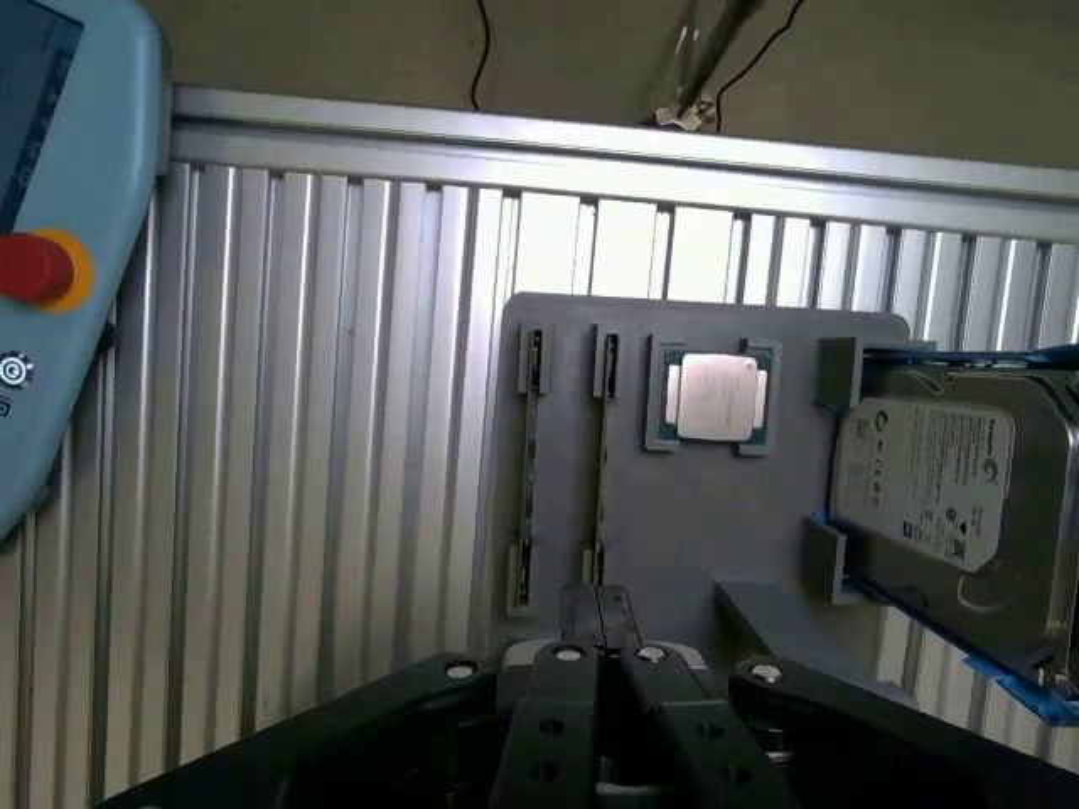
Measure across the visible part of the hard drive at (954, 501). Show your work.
True span ≈ 10.3 cm
Edge pixels: (954, 366), (954, 641)
Span in the image = 641 − 366 = 275 px
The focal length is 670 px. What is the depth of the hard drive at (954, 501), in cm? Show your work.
Distance = focal length × true span ÷ span in the image = 670 × 10.3 ÷ 275 = 25.1 cm
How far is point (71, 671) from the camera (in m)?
0.35
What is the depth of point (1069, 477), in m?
0.20
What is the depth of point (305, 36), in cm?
113.2
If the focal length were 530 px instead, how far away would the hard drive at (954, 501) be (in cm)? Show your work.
Distance = focal length × true span ÷ span in the image = 530 × 10.3 ÷ 275 = 19.9 cm
